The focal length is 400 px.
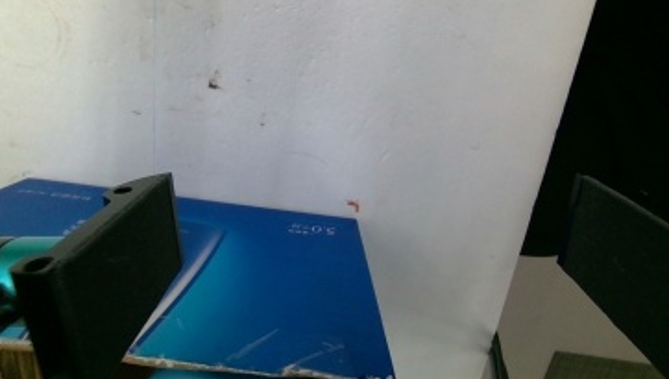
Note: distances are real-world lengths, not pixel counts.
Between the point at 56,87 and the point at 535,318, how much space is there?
1268 millimetres

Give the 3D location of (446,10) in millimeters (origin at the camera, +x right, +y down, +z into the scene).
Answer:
(77, -123, 272)

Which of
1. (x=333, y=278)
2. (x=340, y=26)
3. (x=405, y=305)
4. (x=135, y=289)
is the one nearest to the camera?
(x=135, y=289)

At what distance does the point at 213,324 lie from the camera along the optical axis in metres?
0.17

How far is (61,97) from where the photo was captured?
27.4 centimetres

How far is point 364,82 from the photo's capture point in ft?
0.93

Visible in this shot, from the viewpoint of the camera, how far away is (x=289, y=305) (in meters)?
0.20

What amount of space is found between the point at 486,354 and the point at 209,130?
0.31 metres

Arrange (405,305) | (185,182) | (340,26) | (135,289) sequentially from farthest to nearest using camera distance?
(405,305)
(185,182)
(340,26)
(135,289)

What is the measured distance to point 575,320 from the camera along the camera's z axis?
3.897ft

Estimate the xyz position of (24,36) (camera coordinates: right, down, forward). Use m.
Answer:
(-0.205, -0.102, 0.261)

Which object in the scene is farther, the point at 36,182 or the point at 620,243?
the point at 36,182

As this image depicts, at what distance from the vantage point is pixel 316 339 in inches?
7.02

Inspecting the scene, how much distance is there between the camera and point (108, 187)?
0.30m

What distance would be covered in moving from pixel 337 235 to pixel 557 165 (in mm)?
252

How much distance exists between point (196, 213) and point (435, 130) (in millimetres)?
182

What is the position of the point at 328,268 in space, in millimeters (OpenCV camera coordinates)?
(-4, 47, 238)

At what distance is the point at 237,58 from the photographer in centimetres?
27.3

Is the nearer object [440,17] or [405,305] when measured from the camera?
[440,17]

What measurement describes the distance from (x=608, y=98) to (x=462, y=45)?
0.725 ft

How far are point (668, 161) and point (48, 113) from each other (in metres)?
0.52

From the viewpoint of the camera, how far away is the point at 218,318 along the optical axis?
7.03 inches

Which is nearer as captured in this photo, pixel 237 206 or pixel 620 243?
pixel 620 243
